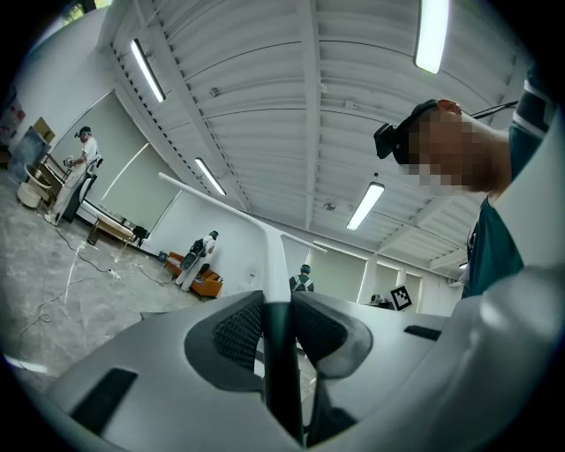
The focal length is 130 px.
Distance from the spot at pixel column 369, row 117 to the spot at pixel column 321, row 264? Reply in plain English. The 3D distance between the spot at pixel column 321, row 264 and the spot at pixel column 369, row 117 comes to 3.26 meters.
Distance from the spot at pixel column 369, row 204 to the spot at pixel column 374, row 256? Reply in plain English. The 3D distance between the spot at pixel column 374, row 256 and the spot at pixel column 369, row 204 comes to 2.40 meters.
Distance from the spot at pixel column 363, row 153 to the spot at pixel column 367, row 290? Reply in plain English. The 3D distance between the spot at pixel column 367, row 290 and the spot at pixel column 363, row 153 comes to 3.28 meters.
From the viewpoint of this shot, is the spot at pixel column 161, row 263 under 2 meters away? True or false? False
The spot at pixel column 374, row 256 or the spot at pixel column 363, row 153, which one's closer? Reply in plain English. Depth-wise, of the spot at pixel column 363, row 153 and the spot at pixel column 374, row 256, the nearer is the spot at pixel column 363, row 153.
Of the spot at pixel column 369, row 117 and the spot at pixel column 369, row 204, which has the smaller depth? Reply in plain English. Looking at the spot at pixel column 369, row 117 and the spot at pixel column 369, row 204, the camera sits closer to the spot at pixel column 369, row 117.
How far off is the spot at pixel column 367, row 290 from whoever took this picture? Reply in plain English. The distance from the camera to the spot at pixel column 367, row 290 is 2.97 meters.
